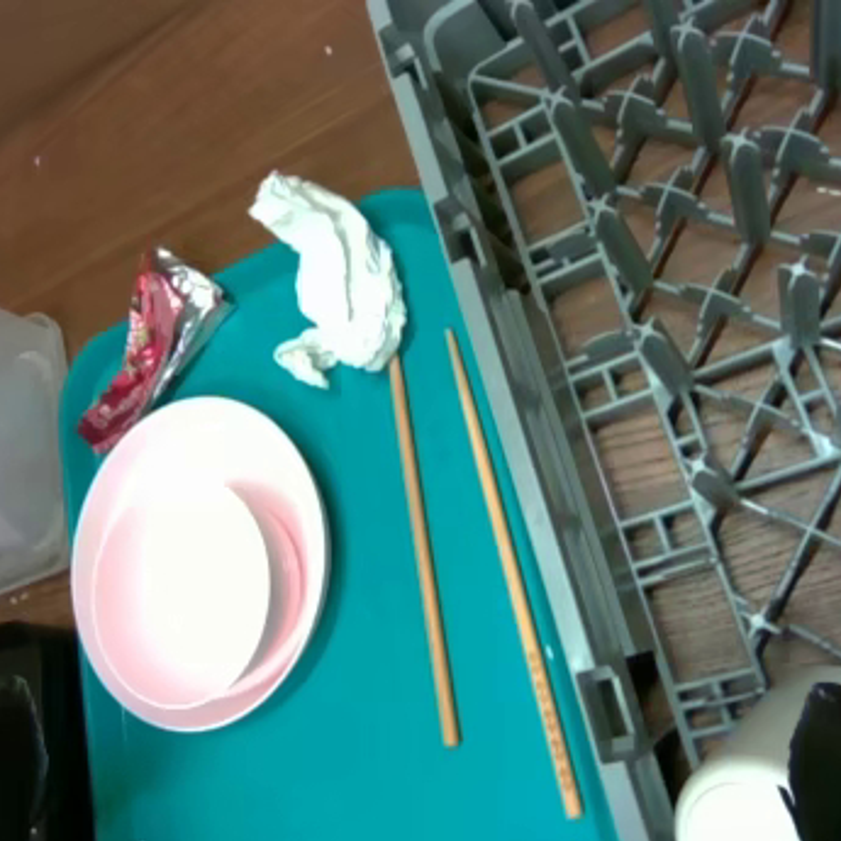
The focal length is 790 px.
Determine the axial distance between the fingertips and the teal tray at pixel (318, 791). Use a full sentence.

The forward distance from the fingertips along the tool axis to the teal tray at pixel (318, 791) is 8.8 in.

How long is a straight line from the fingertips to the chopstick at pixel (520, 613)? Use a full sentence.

Measured at the fingertips, my distance to the chopstick at pixel (520, 613) is 11.2 in.

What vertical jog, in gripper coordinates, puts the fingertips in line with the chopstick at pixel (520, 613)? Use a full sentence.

For the arm to point straight at the chopstick at pixel (520, 613), its up/down shift in the gripper frame is 6.2 in down.

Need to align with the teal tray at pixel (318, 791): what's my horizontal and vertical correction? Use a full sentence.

Depth aside, aligning with the teal tray at pixel (318, 791) needs a move of 2.0 in left and 10.4 in down.

